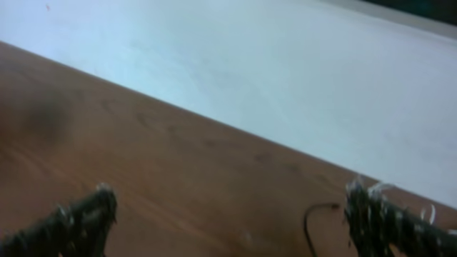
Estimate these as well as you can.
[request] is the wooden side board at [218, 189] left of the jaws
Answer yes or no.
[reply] Yes
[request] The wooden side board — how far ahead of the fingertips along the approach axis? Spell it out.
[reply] Thirty-one centimetres
